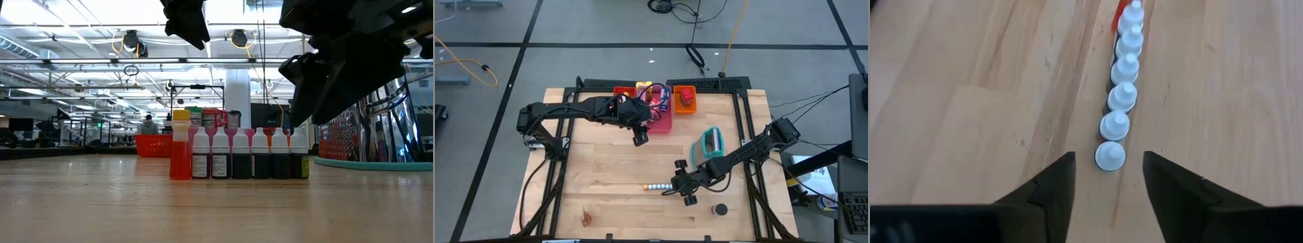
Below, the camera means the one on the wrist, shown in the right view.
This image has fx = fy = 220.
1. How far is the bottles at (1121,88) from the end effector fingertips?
About 4 cm.
